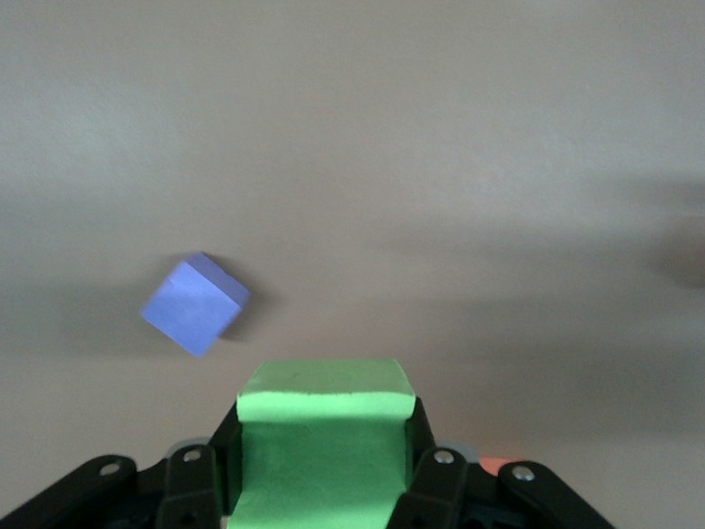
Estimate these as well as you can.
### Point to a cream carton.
no cream carton visible

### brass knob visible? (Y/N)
N

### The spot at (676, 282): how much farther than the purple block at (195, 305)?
12.3 cm

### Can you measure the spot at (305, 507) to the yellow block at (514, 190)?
not in the image

